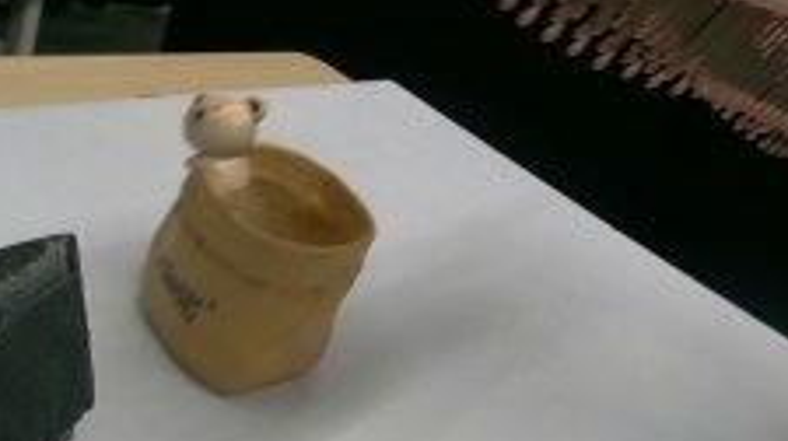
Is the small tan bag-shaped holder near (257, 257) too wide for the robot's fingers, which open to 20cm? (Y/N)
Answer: N
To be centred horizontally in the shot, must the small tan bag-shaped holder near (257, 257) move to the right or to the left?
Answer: Right
